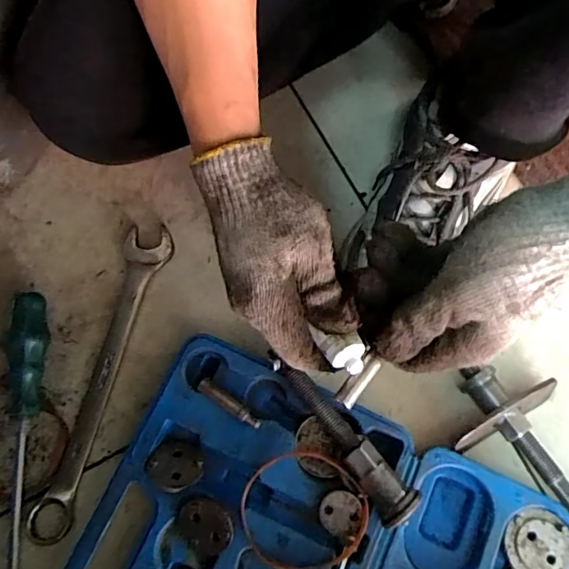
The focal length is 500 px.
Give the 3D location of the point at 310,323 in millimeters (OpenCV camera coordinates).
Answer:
(16, 23, 304)

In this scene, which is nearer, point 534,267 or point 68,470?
point 534,267

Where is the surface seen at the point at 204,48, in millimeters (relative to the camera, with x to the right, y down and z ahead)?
(-46, -136, 287)

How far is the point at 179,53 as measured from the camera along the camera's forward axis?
29.6 cm

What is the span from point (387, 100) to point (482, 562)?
0.399 meters

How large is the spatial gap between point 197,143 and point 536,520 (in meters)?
0.359

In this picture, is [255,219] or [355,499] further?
[355,499]

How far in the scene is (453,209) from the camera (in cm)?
38.1

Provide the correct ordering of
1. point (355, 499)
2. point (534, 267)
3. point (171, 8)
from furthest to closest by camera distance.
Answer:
point (355, 499) → point (171, 8) → point (534, 267)

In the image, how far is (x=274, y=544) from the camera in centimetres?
36.3

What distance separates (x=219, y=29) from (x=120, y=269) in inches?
9.01

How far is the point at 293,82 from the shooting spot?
0.477m

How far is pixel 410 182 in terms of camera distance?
378 mm

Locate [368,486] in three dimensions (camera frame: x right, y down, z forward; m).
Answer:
(0.059, 0.141, 0.355)

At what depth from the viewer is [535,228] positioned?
256 millimetres

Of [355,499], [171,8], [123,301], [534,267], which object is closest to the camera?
[534,267]

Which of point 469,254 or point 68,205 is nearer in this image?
point 469,254

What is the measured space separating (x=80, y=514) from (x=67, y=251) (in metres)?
0.215

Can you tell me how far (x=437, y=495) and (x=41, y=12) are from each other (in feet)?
1.523

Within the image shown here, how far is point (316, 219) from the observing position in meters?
0.295

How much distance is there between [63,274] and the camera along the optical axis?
1.450ft

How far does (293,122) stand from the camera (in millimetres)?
472

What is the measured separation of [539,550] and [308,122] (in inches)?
15.68
